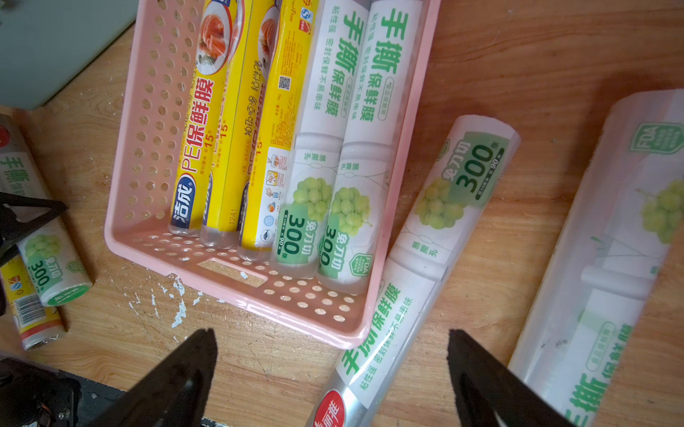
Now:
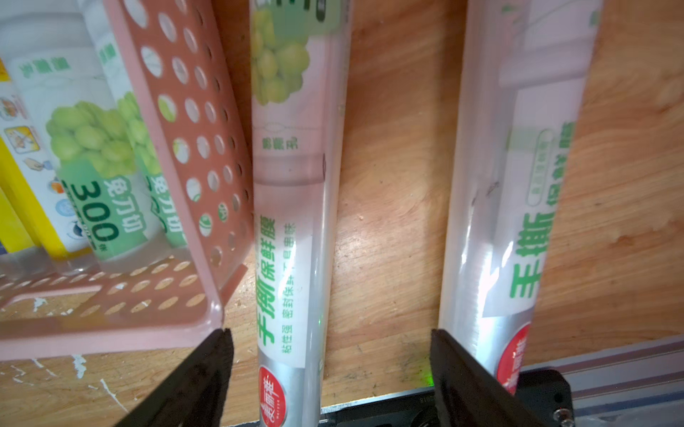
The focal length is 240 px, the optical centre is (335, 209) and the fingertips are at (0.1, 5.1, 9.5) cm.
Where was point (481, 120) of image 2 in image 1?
[562, 293]
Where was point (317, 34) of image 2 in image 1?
[472, 204]
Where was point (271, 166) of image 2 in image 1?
[413, 259]
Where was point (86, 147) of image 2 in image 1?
[310, 200]
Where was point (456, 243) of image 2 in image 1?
[519, 371]
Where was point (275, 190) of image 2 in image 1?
[409, 274]
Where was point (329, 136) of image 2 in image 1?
[453, 257]
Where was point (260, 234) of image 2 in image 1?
[383, 294]
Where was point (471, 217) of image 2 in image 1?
[538, 357]
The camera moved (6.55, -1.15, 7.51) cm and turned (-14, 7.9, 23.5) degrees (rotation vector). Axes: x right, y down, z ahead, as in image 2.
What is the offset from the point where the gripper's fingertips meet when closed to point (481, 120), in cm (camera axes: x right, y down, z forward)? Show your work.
Same point in image 1: (562, 293)
Lens distortion: small, but non-square pixels can throw off triangulation
Depth ~ 11.1 cm
Right of the camera ~ 6.8 cm
Down from the camera ~ -3.9 cm
From the fingertips = (right, down, depth) - fingertips = (6.8, -3.9, 11.1) - (0.1, 5.1, 9.5) = (6.7, -9.0, 1.6) cm
Is that point where the fingertips would close? no
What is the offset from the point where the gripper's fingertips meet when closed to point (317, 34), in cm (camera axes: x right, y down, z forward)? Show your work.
Same point in image 1: (472, 204)
Lens distortion: small
Without the rotation = (472, 204) rotated by (14, -7.9, -23.5) degrees = (414, 99)
Shift in x = 414 - 317 = 97 px
Pixels from centre = 414 - 335 = 79 px
Depth = (focal length * move right - pixels from centre * move ahead) / shift = (240 * 6.55 - 79 * 7.51) / 97 = (1572 - 593.29) / 97 = 978.71 / 97 = 10.1 cm
Right of the camera ~ -0.7 cm
Down from the camera ~ -6.9 cm
From the fingertips = (right, down, depth) - fingertips = (-0.7, -6.9, 10.1) - (0.1, 5.1, 9.5) = (-0.8, -12.0, 0.6) cm
Is that point where the fingertips would close? no
